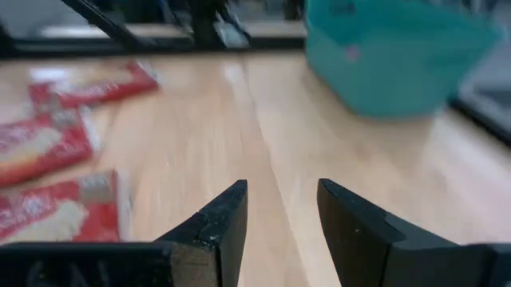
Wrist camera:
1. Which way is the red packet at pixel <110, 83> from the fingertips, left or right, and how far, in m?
left: 0.232
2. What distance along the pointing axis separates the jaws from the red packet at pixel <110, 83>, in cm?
29.9
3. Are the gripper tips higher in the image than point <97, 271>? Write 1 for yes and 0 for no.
1
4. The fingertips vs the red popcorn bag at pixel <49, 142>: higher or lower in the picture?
lower
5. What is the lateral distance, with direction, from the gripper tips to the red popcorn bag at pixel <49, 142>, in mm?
left: 238
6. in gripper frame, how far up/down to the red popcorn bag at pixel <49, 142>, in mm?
down: 40
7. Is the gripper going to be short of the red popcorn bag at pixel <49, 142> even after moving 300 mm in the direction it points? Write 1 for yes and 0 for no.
0
